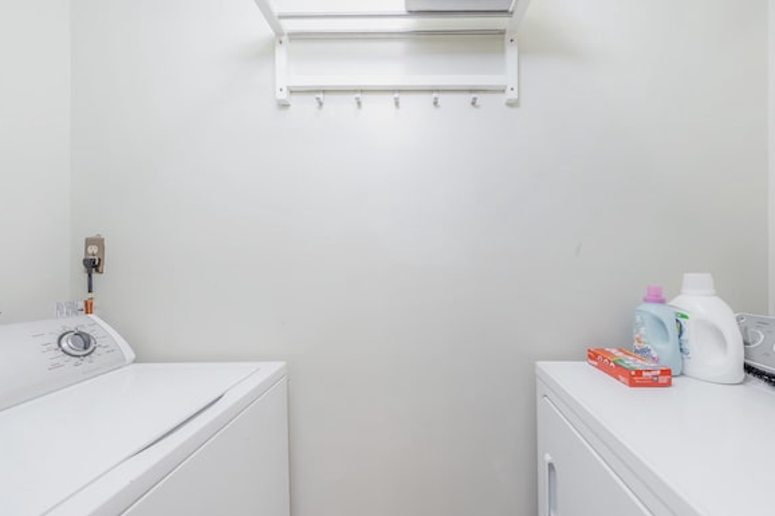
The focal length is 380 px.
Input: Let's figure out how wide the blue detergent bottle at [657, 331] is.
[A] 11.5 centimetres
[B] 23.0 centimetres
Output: A
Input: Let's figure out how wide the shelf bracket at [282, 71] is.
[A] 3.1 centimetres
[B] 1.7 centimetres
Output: A
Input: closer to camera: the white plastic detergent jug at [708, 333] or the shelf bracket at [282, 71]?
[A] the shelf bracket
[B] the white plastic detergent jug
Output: B
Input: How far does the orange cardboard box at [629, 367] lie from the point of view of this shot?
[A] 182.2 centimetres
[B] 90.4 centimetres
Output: B
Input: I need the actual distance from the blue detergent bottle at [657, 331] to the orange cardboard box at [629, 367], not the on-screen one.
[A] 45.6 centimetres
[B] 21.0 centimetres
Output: B
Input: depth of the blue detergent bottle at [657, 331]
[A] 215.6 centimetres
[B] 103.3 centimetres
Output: B
